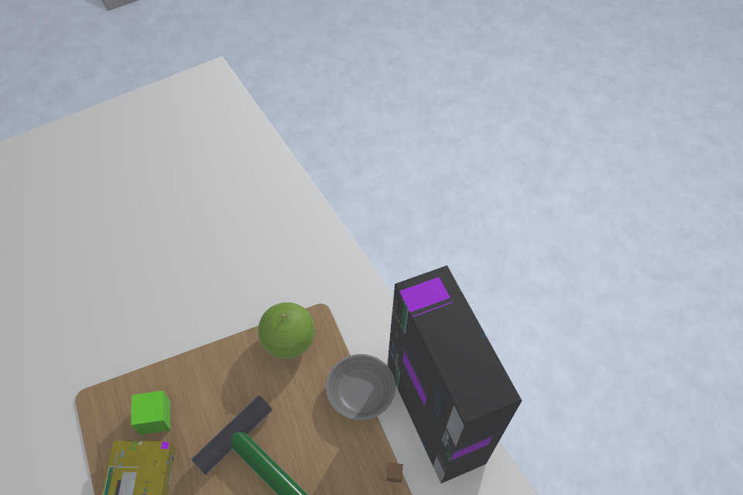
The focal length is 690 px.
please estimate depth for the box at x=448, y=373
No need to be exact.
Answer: about 69 centimeters
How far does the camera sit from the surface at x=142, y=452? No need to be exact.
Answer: about 83 centimeters
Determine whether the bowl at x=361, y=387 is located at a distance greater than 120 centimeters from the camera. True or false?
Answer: false
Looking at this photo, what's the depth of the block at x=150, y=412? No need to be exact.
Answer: about 85 centimeters
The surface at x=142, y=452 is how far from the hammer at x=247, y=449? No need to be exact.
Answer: about 13 centimeters
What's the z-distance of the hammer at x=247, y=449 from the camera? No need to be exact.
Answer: about 84 centimeters
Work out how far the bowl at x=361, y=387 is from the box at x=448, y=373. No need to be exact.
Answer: about 25 centimeters
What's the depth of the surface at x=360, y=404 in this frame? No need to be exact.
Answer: about 89 centimeters
